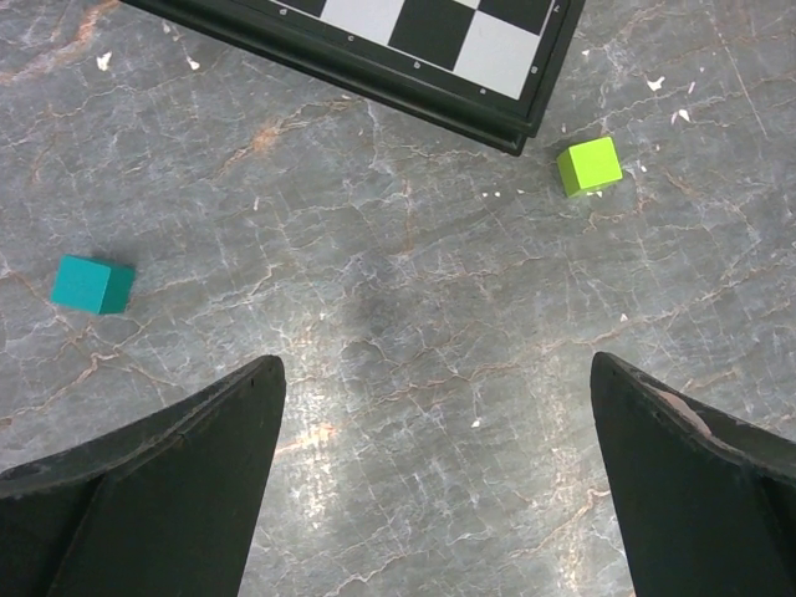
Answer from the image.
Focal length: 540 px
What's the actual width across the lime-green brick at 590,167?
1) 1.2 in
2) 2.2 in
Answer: 1
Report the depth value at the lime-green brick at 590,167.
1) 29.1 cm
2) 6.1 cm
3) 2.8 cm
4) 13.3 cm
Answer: 1
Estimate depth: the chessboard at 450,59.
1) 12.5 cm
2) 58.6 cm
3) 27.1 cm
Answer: 3
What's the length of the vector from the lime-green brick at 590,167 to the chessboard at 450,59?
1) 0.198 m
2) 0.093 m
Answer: 2
